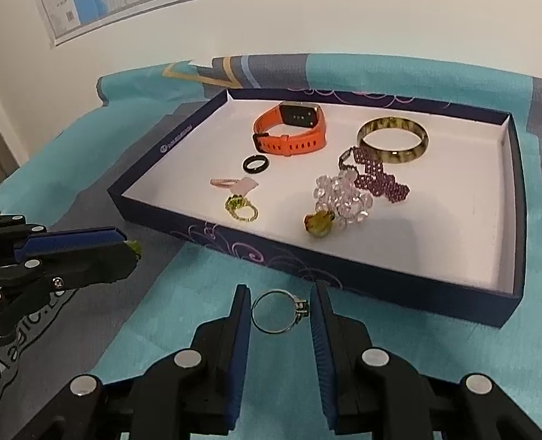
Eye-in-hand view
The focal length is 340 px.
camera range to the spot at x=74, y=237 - 152 mm
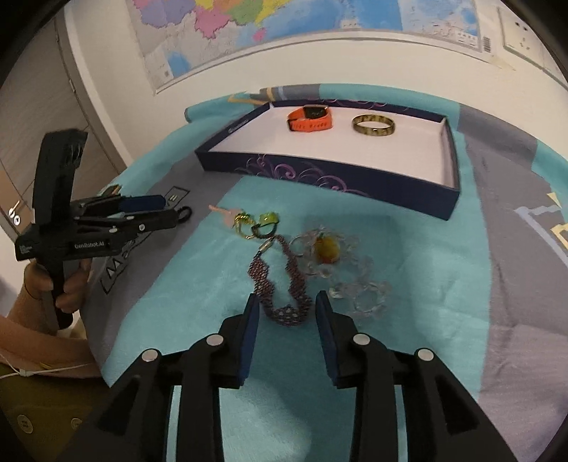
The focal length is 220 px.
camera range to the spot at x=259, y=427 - 88 mm
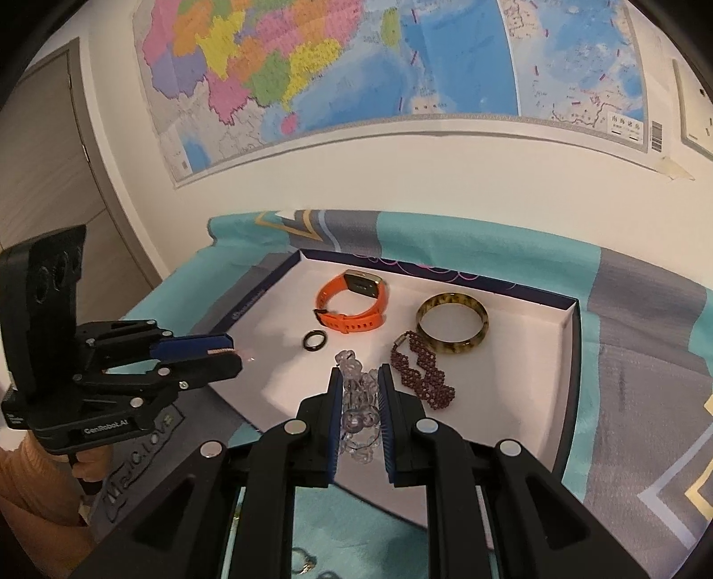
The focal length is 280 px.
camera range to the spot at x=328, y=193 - 348 mm
